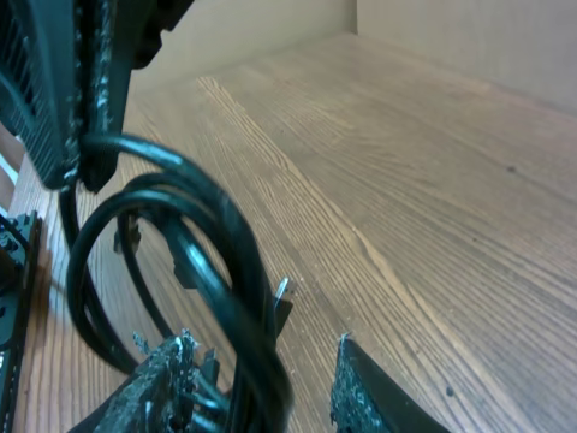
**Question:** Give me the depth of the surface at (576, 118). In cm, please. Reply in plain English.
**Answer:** The surface at (576, 118) is at a depth of 54.7 cm.

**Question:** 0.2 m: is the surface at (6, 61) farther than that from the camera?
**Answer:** No.

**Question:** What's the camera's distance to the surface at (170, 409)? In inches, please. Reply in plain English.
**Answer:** In this image, the depth of the surface at (170, 409) is roughly 2.7 in.

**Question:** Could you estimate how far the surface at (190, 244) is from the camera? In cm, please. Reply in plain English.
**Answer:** The estimated depth of the surface at (190, 244) from the camera is 8.7 cm.

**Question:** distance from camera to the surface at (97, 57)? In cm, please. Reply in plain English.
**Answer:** Along the camera's viewing axis, the surface at (97, 57) is 9.5 cm out.

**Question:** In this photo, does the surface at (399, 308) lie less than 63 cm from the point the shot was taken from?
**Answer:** Yes.

